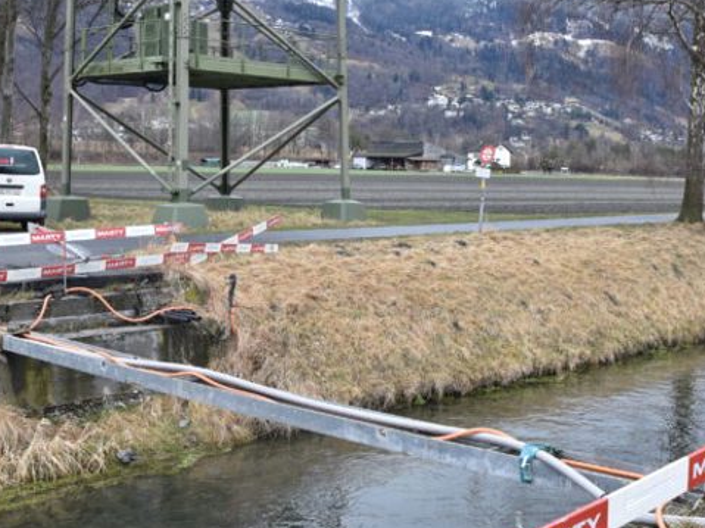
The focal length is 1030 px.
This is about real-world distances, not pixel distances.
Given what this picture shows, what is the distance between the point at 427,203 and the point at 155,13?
1426 centimetres

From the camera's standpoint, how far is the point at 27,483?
39.0 ft

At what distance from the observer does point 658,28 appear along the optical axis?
24914 millimetres

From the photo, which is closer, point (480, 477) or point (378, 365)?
point (480, 477)

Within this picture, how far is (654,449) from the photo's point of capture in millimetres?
12526

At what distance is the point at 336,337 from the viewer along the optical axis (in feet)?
51.6

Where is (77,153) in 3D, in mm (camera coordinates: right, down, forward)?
(-20929, -8406, 84607)

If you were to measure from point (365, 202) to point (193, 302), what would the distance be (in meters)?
21.6

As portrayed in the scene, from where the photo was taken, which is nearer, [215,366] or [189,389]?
[189,389]

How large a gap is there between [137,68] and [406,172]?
47388mm

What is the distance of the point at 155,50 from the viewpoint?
23104 mm

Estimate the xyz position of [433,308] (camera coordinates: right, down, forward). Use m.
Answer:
(1.37, 0.74, 17.35)

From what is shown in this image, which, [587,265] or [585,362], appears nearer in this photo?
[585,362]

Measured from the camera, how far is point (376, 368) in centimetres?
1558

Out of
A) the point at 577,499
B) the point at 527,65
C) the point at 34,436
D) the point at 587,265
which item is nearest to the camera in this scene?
the point at 577,499

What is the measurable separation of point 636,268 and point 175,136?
33.7ft

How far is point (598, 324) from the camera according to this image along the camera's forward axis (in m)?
19.4

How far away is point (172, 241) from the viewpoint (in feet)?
58.8

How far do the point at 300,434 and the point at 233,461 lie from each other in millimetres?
1318

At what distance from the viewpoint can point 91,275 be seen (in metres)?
14.8

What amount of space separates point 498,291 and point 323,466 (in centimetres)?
735

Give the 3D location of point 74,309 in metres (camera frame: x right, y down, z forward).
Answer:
(-3.61, 0.62, 14.27)

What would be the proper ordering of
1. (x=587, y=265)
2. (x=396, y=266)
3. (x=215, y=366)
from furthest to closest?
1. (x=587, y=265)
2. (x=396, y=266)
3. (x=215, y=366)
